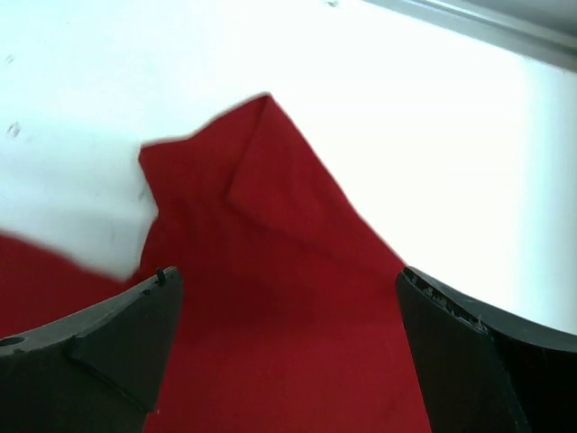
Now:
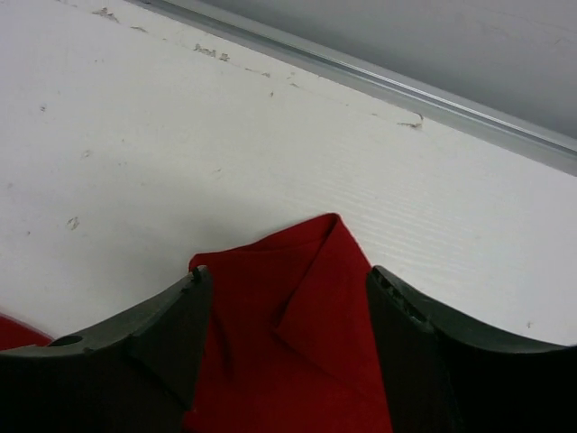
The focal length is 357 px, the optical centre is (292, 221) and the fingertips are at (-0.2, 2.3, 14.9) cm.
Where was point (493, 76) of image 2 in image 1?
out of view
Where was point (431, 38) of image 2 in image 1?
out of view
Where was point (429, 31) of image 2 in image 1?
out of view
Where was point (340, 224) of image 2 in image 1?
[271, 101]
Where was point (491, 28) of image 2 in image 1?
out of view
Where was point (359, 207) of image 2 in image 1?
[281, 83]
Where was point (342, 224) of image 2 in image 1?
[273, 101]
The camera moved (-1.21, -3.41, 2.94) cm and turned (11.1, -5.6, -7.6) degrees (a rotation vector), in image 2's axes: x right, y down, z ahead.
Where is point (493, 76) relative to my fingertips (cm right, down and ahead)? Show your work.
Match in image 1: out of view, so can't triangulate
Depth ≈ 25.6 cm
Right of the camera ≈ 14.7 cm
Down from the camera ≈ -10.6 cm
From the fingertips = (right, down, depth) − fingertips = (14.7, -10.6, 25.6) − (-0.2, 2.3, 14.9) = (14.9, -12.9, 10.7) cm
Between the fingers? no
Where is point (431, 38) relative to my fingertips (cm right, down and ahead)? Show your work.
Match in image 1: out of view, so can't triangulate
Depth ≈ 24.7 cm
Right of the camera ≈ 9.8 cm
Down from the camera ≈ -12.9 cm
From the fingertips = (right, down, depth) − fingertips = (9.8, -12.9, 24.7) − (-0.2, 2.3, 14.9) = (10.0, -15.2, 9.8) cm
Between the fingers? no
